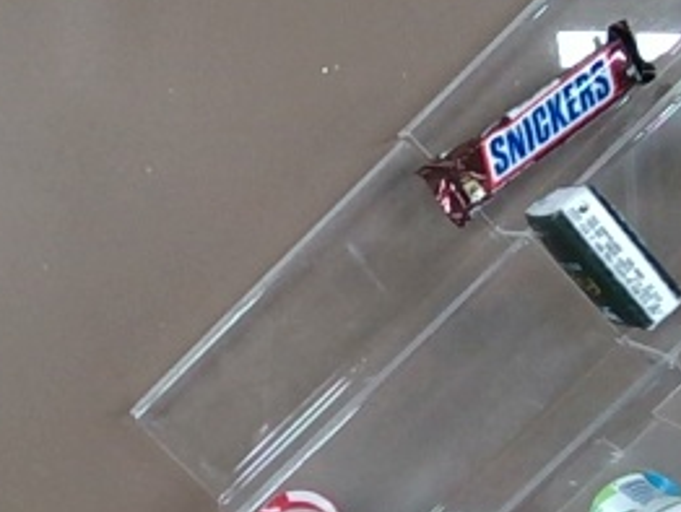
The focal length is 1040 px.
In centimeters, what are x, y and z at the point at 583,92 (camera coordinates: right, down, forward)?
(12.0, -8.0, 53.5)

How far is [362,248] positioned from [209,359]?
11.1 cm

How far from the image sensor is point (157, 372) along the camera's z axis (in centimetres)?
60.1

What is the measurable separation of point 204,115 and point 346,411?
19.1cm

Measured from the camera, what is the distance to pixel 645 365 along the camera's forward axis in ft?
1.93

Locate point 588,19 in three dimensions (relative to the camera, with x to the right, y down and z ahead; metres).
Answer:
(0.139, -0.132, 0.614)

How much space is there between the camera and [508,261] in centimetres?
59.2

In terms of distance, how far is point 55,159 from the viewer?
599mm

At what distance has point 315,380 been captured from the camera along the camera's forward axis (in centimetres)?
60.8

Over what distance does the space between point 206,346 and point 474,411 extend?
163 mm

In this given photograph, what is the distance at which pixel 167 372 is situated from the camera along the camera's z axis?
60.0 cm

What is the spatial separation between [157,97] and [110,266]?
101 millimetres

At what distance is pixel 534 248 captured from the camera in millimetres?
598

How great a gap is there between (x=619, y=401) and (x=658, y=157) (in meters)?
0.15

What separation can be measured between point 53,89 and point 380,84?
0.620 ft

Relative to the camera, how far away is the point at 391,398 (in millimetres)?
607

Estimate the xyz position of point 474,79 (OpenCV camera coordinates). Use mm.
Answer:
(76, -100, 612)

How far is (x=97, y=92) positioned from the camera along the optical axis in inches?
23.65
